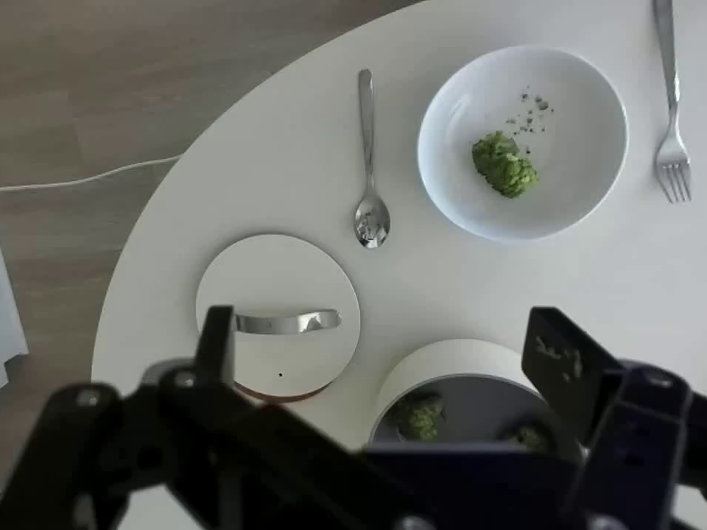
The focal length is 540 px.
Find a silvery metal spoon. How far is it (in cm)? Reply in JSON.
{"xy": [367, 140], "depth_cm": 57.7}
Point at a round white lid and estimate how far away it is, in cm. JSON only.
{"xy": [272, 272], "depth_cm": 63.4}
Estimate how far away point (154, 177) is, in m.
1.477
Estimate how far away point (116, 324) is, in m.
0.720
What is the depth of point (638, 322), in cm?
55.8
